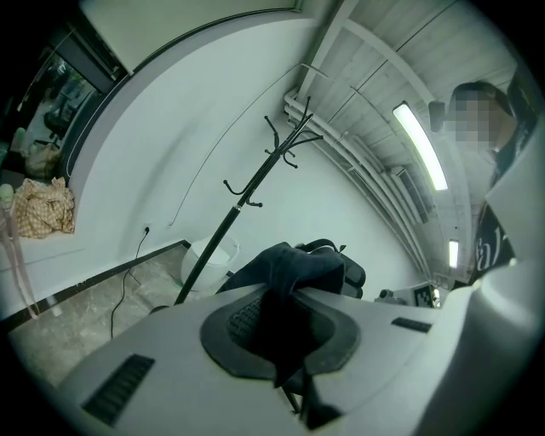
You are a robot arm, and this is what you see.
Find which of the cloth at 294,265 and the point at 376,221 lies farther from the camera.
The point at 376,221.

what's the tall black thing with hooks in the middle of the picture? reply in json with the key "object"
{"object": "coat rack"}

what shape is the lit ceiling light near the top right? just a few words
long, thin rectangle

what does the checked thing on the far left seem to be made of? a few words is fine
fabric

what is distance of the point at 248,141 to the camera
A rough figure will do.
165 centimeters.

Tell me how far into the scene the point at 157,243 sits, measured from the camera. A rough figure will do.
107 centimeters.

